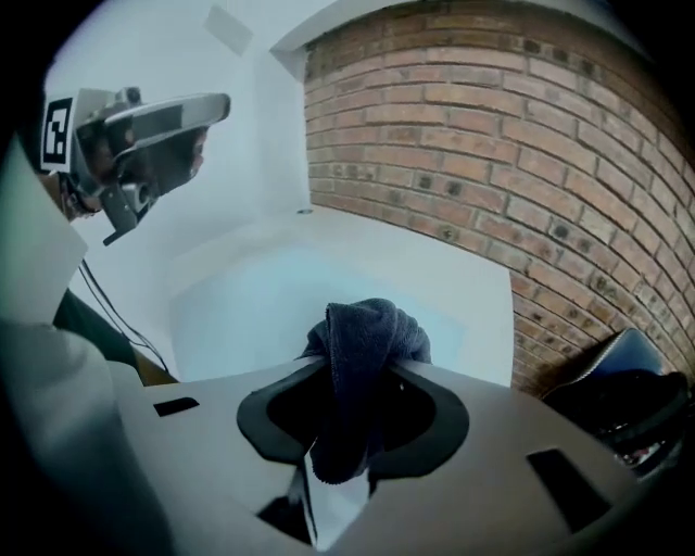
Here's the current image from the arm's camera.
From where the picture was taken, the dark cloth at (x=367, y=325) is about 93 millimetres away.
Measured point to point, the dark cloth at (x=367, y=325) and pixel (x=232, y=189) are 663 millimetres apart.
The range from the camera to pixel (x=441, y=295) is 270 millimetres.
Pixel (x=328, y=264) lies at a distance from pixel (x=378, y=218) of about 296 millimetres.
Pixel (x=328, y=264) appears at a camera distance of 342 millimetres.
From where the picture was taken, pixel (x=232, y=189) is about 471 millimetres away.
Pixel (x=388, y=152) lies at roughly 405 millimetres from the camera.
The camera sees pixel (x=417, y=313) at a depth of 241 millimetres.
